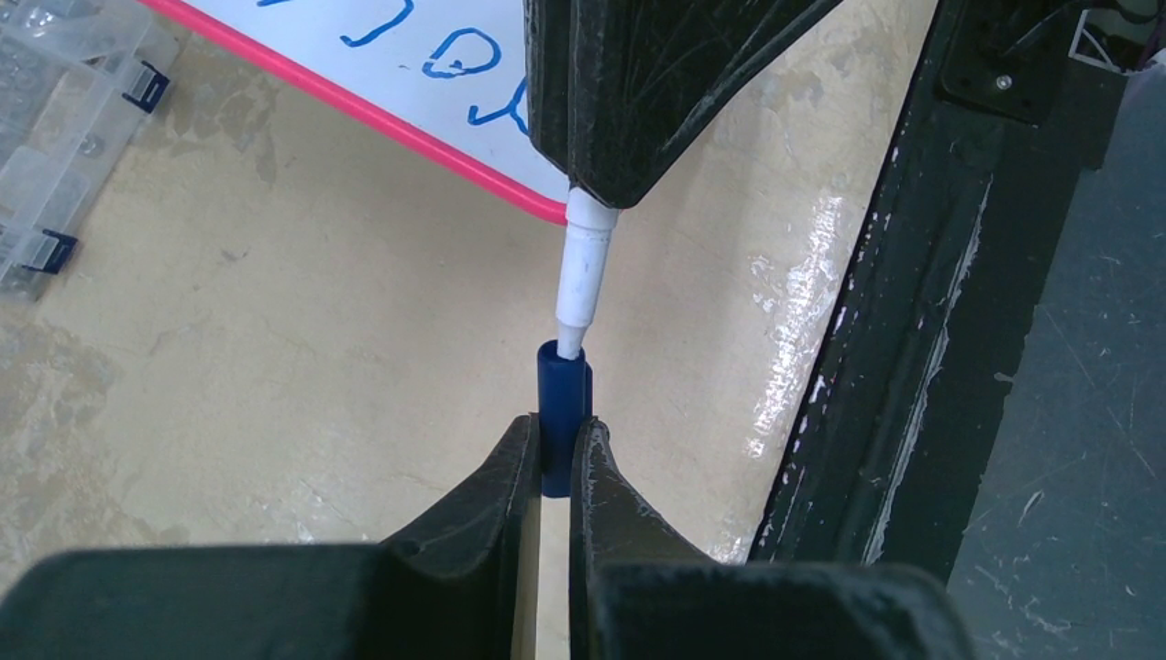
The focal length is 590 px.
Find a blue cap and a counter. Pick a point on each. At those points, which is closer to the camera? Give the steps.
Blue cap: at (561, 399), depth ~ 13.4 cm
Counter: at (275, 345), depth ~ 36.6 cm
Compare the depths: 13.4 < 36.6
Closer to the camera: blue cap
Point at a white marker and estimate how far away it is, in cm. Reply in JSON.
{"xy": [583, 275], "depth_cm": 11.4}
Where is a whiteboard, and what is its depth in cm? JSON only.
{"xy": [363, 106], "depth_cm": 19.9}
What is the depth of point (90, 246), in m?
0.372
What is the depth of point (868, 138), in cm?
37.9
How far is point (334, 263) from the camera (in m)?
0.371
